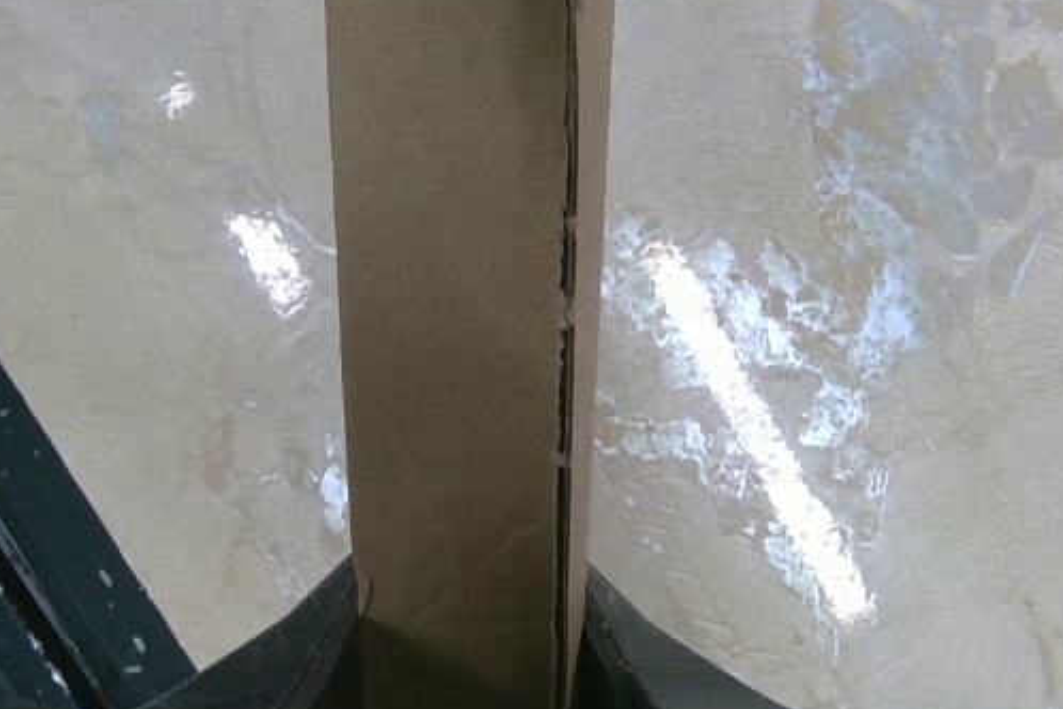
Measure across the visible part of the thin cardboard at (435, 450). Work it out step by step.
True size ≈ 3.1 cm
Edges: (348, 450), (590, 450)
Size in pixels = 590 - 348 = 242 px
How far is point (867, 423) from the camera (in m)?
0.242
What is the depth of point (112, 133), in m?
0.250
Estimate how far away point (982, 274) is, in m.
0.233
